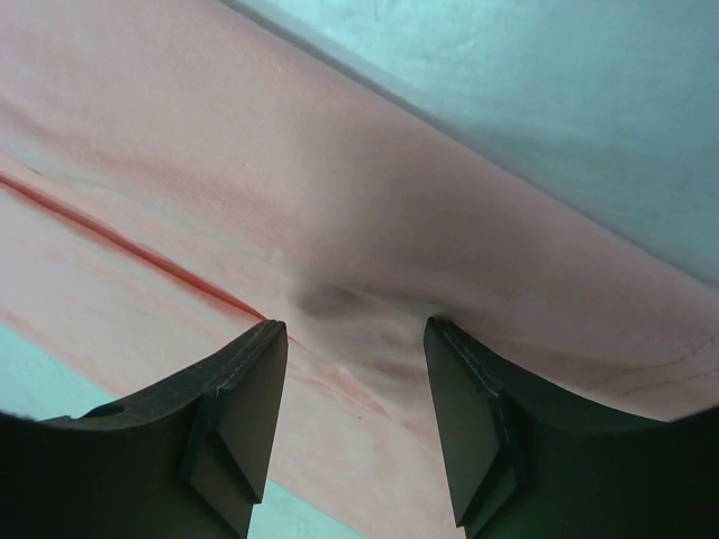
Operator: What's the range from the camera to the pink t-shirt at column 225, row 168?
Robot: 140 mm.
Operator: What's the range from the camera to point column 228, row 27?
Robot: 114 mm.
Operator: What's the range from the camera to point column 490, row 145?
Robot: 109 mm.
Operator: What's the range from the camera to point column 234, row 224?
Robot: 152 mm.
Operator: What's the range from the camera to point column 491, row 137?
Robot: 107 mm.
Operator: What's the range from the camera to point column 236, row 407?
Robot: 92 mm.
